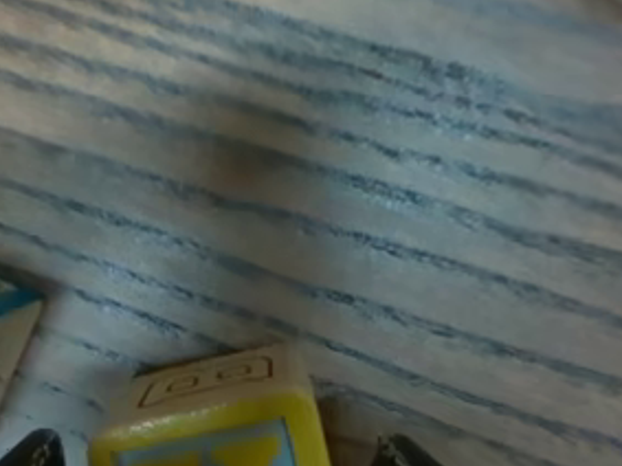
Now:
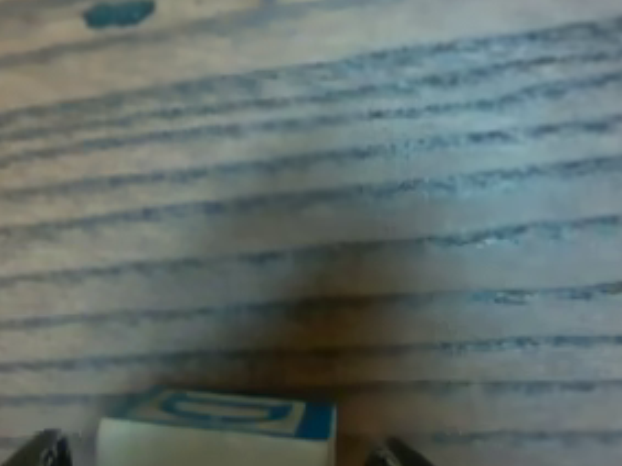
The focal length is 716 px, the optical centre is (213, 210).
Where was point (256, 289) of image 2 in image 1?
[32, 174]
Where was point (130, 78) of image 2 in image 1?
out of view
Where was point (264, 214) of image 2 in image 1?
[67, 109]
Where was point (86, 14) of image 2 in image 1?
out of view
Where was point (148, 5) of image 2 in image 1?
out of view
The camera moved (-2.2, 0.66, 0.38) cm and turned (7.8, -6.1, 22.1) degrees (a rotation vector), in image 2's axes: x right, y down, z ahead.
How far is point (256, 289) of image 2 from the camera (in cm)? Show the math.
Match in image 1: (32, 174)
Lens distortion: small
Corrected for the turn = (32, 174) rotated by (-7.8, 6.1, -22.1) degrees = (127, 325)
Parallax in x = 127 - 256 = -129 px
Pixels from centre = 127 - 213 = -86 px
Depth = (focal length × move right - pixels from centre × move ahead) / parallax = (716 × (-2.2) - (-86) × 0.38) / (-129) = (-1575.2 - (-32.68)) / (-129) = -1542.52 / (-129) = 12.0 cm
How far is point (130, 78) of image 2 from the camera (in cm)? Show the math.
Match in image 1: out of view, so can't triangulate
Depth by eye ≈ 12.6 cm
